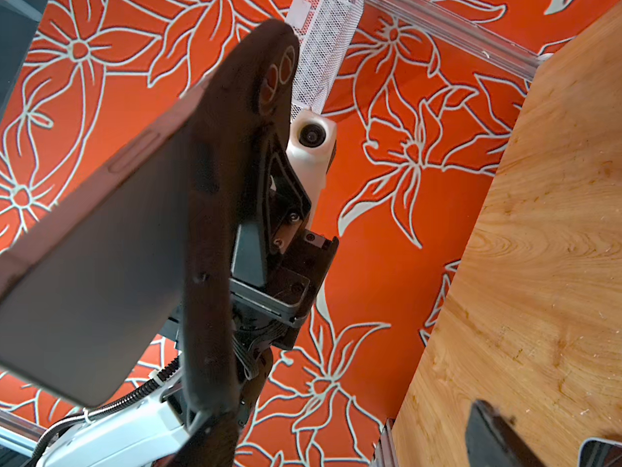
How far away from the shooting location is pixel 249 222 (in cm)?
17.1

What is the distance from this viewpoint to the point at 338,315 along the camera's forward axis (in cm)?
69.1

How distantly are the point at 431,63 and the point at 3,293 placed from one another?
73.9cm

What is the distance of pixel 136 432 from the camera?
32.0 centimetres

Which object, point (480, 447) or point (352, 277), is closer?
point (480, 447)

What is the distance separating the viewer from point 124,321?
11.3 cm

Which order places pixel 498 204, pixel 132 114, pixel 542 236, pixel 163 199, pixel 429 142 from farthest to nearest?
pixel 132 114
pixel 429 142
pixel 498 204
pixel 542 236
pixel 163 199

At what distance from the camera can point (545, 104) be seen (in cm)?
49.9

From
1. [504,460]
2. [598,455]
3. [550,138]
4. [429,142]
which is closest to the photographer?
[504,460]

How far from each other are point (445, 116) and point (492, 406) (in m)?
0.510

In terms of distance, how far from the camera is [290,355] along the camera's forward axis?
702 millimetres

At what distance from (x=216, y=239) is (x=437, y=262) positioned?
0.624m

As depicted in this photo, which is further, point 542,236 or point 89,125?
point 89,125

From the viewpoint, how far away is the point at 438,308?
66.9 centimetres

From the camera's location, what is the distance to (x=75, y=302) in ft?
0.308

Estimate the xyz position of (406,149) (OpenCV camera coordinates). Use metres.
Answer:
(0.198, -0.162, 0.667)

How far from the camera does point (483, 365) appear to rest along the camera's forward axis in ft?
1.335

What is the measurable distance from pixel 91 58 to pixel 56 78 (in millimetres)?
77

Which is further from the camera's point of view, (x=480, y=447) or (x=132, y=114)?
(x=132, y=114)

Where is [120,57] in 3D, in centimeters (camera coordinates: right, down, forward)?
(-37.0, -32.8, 71.6)

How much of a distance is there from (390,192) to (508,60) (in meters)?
0.340

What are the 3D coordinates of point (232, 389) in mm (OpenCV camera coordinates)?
(-21, 40, 97)

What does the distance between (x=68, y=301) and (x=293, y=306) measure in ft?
0.377
